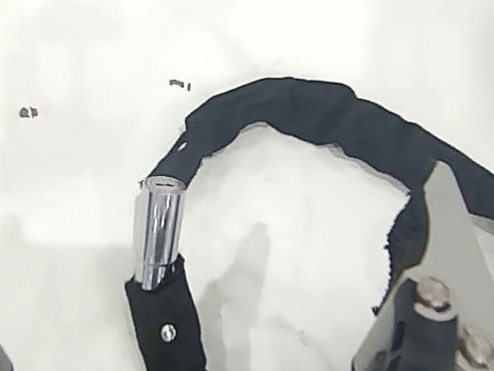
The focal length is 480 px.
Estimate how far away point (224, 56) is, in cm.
26.4
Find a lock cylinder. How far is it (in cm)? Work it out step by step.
Position in the image: (158, 229)
Edges: (148, 289), (164, 176)
Apparent size = sqrt((164 - 148)**2 + (289 - 176)**2) = 114 px
Physical size ~ 4.9 cm
Distance = focal length * physical size / apparent size = 480 * 4.9 / 114 = 20.6 cm
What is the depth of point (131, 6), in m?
0.27
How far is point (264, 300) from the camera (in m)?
0.23
